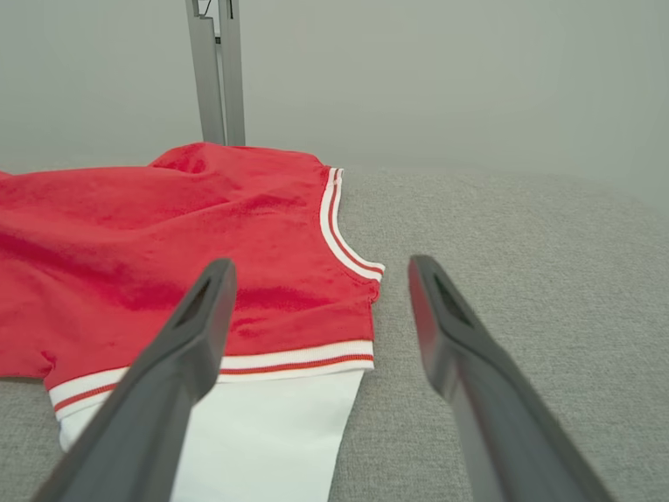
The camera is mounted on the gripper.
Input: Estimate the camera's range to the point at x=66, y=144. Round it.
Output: about 0.74 meters
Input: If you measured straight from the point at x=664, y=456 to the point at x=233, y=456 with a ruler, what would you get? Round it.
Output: about 0.21 meters
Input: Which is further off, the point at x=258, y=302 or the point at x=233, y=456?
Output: the point at x=258, y=302
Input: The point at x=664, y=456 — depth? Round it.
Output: about 0.23 meters
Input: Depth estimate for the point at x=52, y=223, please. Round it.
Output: about 0.28 meters
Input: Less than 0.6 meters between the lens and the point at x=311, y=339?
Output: yes
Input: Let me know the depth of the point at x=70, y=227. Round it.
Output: about 0.28 meters
